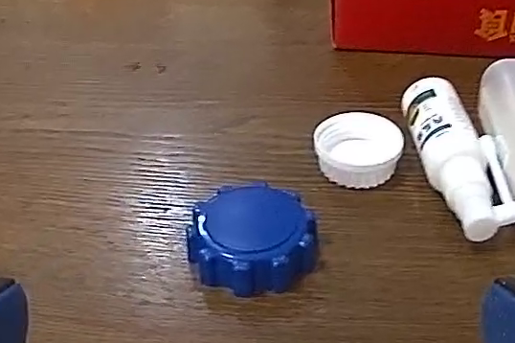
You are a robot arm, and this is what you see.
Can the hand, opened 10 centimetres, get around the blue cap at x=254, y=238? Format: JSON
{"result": true}
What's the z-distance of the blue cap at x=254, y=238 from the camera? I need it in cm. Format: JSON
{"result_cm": 28}
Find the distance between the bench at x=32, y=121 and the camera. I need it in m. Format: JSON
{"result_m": 0.38}
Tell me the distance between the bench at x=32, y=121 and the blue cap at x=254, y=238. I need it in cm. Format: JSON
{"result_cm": 17}
